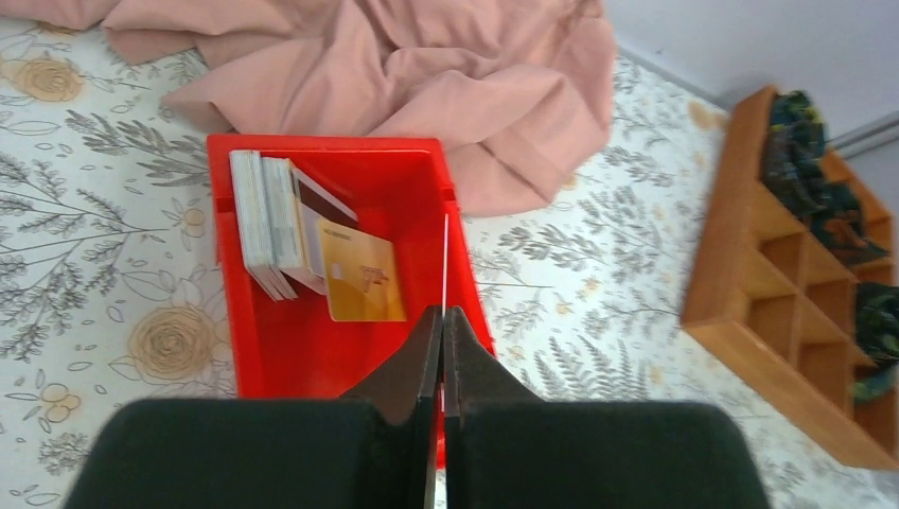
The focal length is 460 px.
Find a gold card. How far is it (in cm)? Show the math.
Pixel: (357, 253)
Endpoints: (355, 231), (368, 320)
Span in the image = sqrt((368 - 355)^2 + (320 - 231)^2) = 90 px
True span ≈ 5.1 cm
Depth = focal length * true span / span in the image = 460 * 5.1 / 90 = 26.1 cm
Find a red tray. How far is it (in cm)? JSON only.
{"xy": [304, 355], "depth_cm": 26.4}
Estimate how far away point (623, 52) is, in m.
0.510
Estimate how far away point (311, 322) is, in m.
0.271
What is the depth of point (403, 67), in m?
0.281
